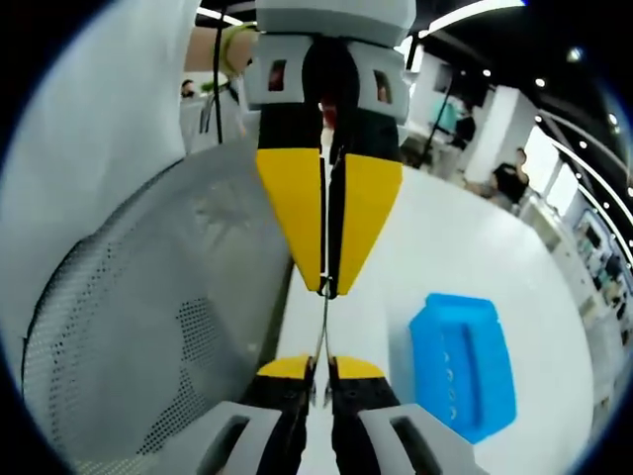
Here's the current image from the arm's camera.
Prompt: Does the spot at [336, 343] appear closer to the camera than the spot at [424, 223] in this picture?
Response: yep

Prompt: Estimate the extra distance from the camera to the spot at [336, 333] compared with the spot at [162, 208].
Response: 8.3 cm

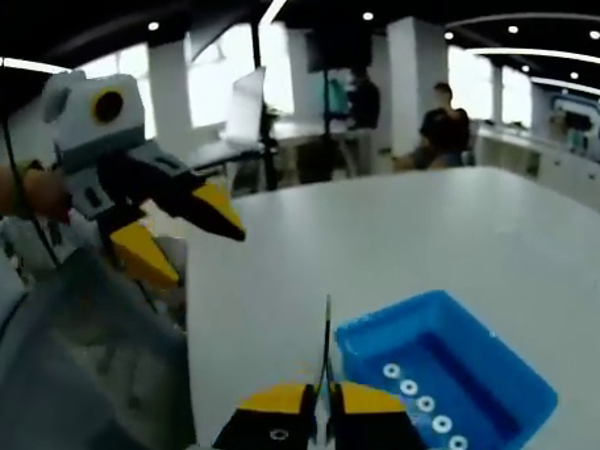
Prompt: Does the spot at [132, 130] appear closer to the camera than the spot at [219, 384] in this picture?
Response: yep

Prompt: Estimate the extra distance from the camera to the container at pixel [474, 349] compared with the spot at [113, 115].
Response: 4.0 cm

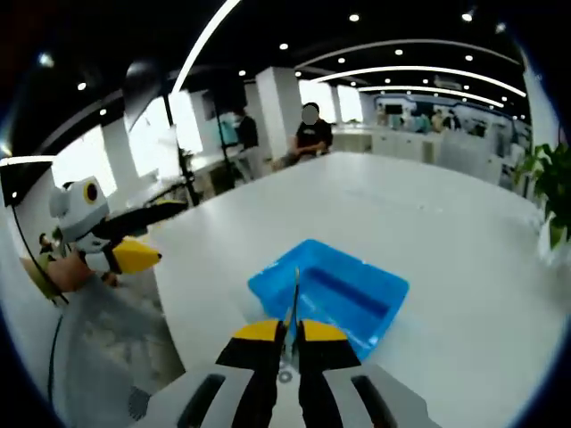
Prompt: Does the spot at [405, 314] appear closer to the camera than the spot at [382, 363] in this picture?
Response: nope

Prompt: Estimate the extra distance from the camera to the spot at [285, 164] compared with the spot at [255, 339].
Response: 218.1 cm

